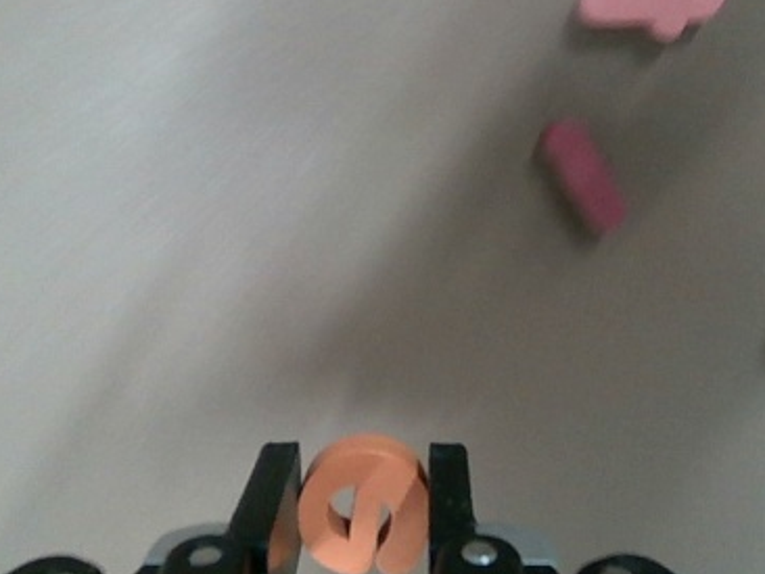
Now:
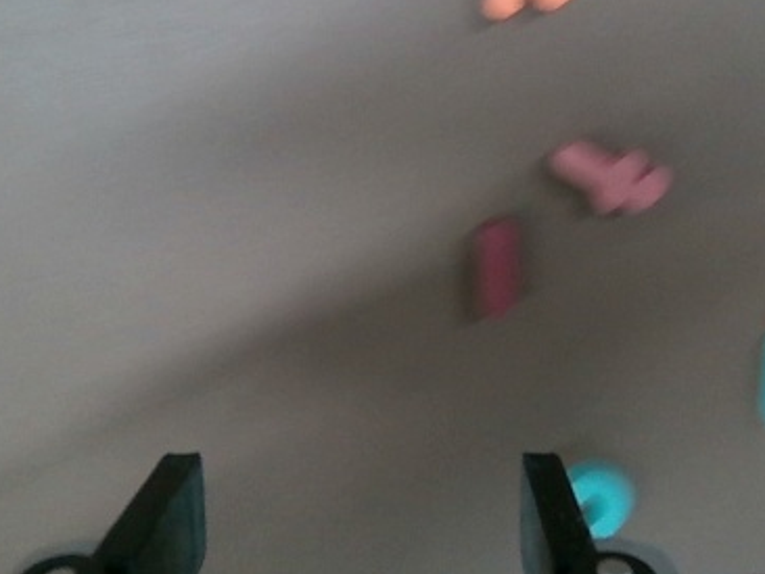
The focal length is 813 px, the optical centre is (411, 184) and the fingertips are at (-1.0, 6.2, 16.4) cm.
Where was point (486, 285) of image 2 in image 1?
[584, 195]
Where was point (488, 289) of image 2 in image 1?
[588, 199]
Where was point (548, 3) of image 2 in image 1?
out of view
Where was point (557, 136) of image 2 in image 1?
out of view
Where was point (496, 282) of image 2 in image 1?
[593, 186]
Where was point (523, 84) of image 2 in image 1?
out of view
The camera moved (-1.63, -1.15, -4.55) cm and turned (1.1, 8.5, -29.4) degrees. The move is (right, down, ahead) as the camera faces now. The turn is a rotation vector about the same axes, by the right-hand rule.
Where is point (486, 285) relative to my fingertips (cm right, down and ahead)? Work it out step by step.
Same point in image 1: (584, 195)
Lens distortion: small
Corrected for the turn = (584, 195) rotated by (-1.1, -8.5, 29.4) degrees = (435, 262)
Disparity in x = 435 - 486 = -51 px
Pixels from centre = 435 - 411 = 24 px
Depth = (focal length × move right - pixels from centre × move ahead) / disparity = (813 × (-1.63) - 24 × (-4.55)) / (-51) = (-1325.19 - (-109.2)) / (-51) = -1215.99 / (-51) = 23.8 cm
Right of the camera = (x - centre x) × depth / focal length = (486 - 411) × 23.8 / 813 = 2.2 cm
Down from the camera = (y - centre y) × depth / focal length = (285 - 184) × 23.8 / 813 = 3.0 cm
From the fingertips = (right, down, depth) - fingertips = (2.2, 3.0, 23.8) - (-1.0, 6.2, 16.4) = (3.2, -3.2, 7.4) cm
Would the fingertips close on that exact spot? no
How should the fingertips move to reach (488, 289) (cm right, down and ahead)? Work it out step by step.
Same point in image 1: (588, 199)
Lens distortion: small
Corrected for the turn = (588, 199) rotated by (-1.1, -8.5, 29.4) degrees = (437, 267)
Disparity in x = 437 - 488 = -51 px
Pixels from centre = 437 - 411 = 26 px
Depth = (focal length × move right - pixels from centre × move ahead) / disparity = (813 × (-1.63) - 26 × (-4.55)) / (-51) = (-1325.19 - (-118.3)) / (-51) = -1206.89 / (-51) = 23.7 cm
Right of the camera = (x - centre x) × depth / focal length = (488 - 411) × 23.7 / 813 = 2.2 cm
Down from the camera = (y - centre y) × depth / focal length = (289 - 184) × 23.7 / 813 = 3.1 cm
From the fingertips = (right, down, depth) - fingertips = (2.2, 3.1, 23.7) - (-1.0, 6.2, 16.4) = (3.2, -3.1, 7.3) cm
Would the fingertips close on that exact spot? no
